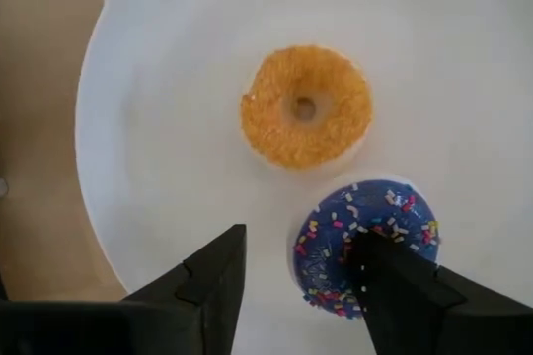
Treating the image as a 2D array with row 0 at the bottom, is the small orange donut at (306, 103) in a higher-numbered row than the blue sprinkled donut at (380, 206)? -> yes
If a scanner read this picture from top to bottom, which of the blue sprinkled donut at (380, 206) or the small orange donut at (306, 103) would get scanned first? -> the small orange donut
